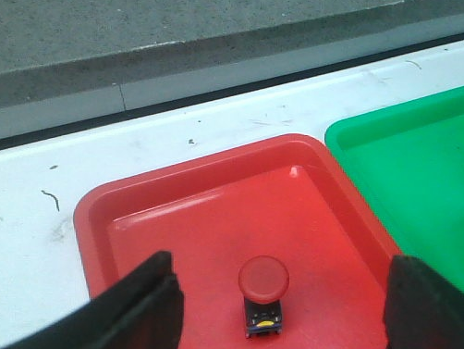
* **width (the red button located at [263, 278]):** 37 mm
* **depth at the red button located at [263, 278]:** 337 mm
